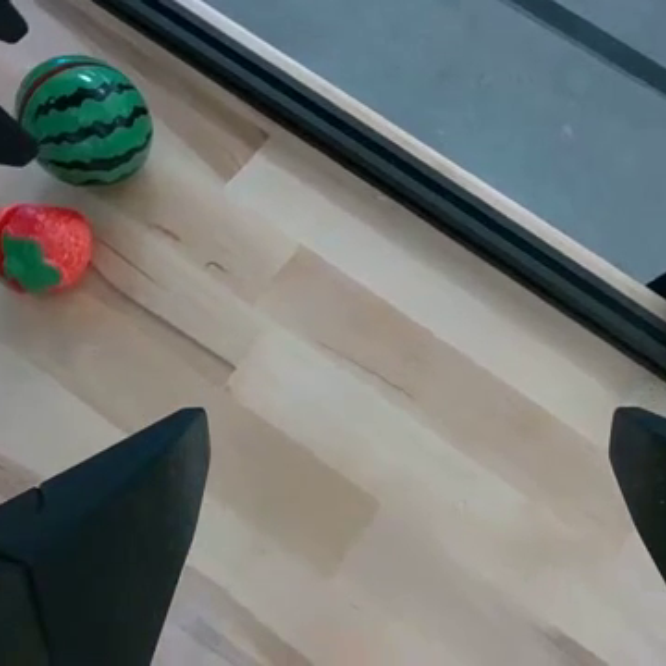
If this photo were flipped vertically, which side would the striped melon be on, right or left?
Left.

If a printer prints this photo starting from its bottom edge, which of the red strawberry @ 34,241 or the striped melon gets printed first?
The red strawberry.

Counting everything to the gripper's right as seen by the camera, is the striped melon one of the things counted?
No.

